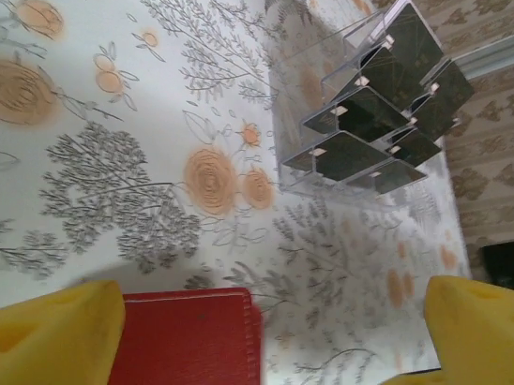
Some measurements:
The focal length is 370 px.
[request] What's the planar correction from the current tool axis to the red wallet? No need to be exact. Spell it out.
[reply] left: one inch; down: two inches
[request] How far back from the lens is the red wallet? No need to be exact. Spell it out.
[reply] six inches
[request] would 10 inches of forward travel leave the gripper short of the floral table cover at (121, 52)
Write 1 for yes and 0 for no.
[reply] 0
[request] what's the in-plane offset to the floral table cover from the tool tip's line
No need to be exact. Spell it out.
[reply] left: three inches; up: two inches
